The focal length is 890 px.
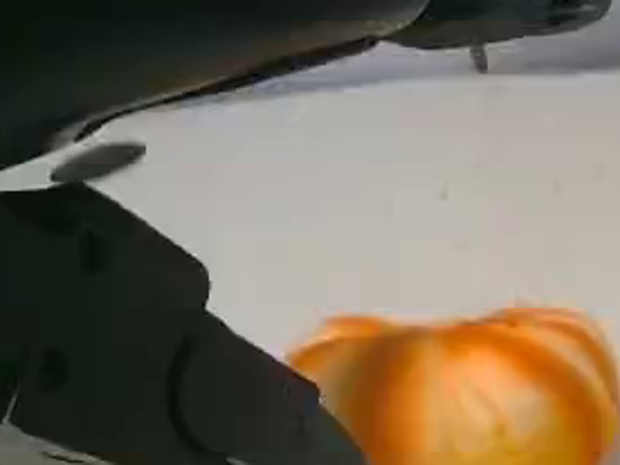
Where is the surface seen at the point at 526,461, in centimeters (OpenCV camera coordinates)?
(5.5, 5.9, 22.0)

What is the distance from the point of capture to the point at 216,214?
1.528ft

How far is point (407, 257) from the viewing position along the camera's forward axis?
381 mm

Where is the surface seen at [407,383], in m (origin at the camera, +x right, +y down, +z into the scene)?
(0.025, 0.038, 0.222)

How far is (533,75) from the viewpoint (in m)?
0.52

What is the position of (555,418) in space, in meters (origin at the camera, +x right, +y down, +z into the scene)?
(0.064, 0.049, 0.223)

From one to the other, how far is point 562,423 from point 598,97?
29.0 centimetres

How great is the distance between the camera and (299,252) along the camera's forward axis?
406 millimetres

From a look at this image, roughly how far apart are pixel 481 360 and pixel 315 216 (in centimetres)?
21.7

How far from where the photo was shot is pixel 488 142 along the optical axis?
458 millimetres

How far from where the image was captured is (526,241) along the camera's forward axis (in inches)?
14.43

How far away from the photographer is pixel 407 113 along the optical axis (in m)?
0.52

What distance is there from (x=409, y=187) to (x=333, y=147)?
78 mm

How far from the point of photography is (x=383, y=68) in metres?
0.58

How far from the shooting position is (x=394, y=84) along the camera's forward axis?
0.57 m

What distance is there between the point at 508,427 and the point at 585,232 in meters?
0.16
